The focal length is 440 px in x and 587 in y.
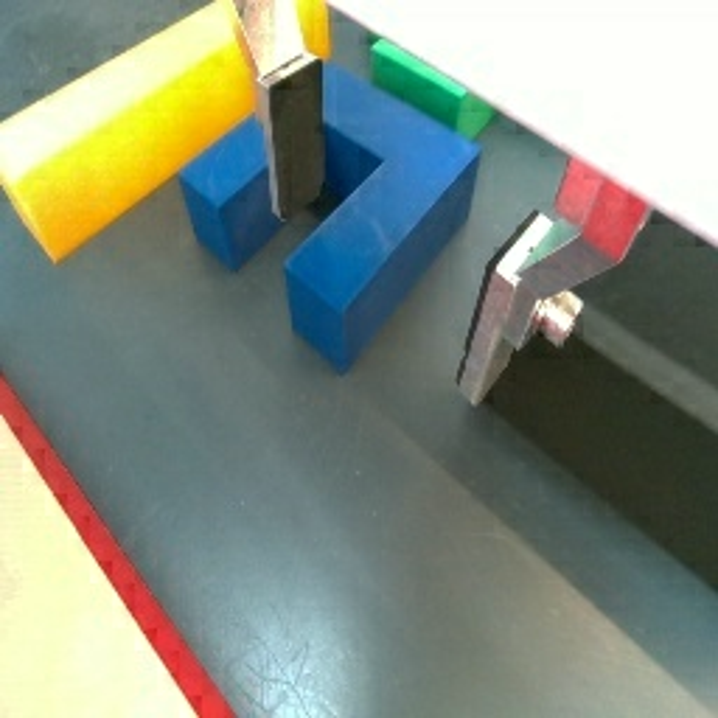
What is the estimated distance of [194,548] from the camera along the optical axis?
152 mm

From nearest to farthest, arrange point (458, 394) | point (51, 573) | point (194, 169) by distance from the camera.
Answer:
point (51, 573)
point (458, 394)
point (194, 169)

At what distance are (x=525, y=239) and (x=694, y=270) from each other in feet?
0.344

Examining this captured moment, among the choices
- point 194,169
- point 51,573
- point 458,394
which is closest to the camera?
point 51,573

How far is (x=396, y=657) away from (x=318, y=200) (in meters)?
0.169

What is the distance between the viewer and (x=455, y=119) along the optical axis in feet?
0.765

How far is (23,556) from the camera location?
0.320 feet

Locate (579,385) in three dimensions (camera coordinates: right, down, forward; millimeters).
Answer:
(73, 6, 139)

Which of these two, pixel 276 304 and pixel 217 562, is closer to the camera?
pixel 217 562

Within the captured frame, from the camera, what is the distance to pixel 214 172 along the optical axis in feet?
0.650

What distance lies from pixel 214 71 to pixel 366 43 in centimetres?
12.1

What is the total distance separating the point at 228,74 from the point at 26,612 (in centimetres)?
22.4

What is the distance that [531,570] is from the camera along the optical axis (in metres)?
0.147

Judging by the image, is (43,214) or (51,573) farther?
(43,214)

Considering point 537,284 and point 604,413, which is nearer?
point 537,284

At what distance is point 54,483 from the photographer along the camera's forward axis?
13.2 centimetres

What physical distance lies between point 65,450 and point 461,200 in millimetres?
188

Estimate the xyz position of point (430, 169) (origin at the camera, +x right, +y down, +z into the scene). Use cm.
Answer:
(3.6, -6.5, 19.7)

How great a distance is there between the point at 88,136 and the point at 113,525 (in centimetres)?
13.8

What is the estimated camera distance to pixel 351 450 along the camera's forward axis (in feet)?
0.552

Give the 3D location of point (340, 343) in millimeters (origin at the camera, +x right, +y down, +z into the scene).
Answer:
(-4, -5, 172)

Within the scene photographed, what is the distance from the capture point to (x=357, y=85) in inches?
8.95

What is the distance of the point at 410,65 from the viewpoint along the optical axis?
9.31 inches
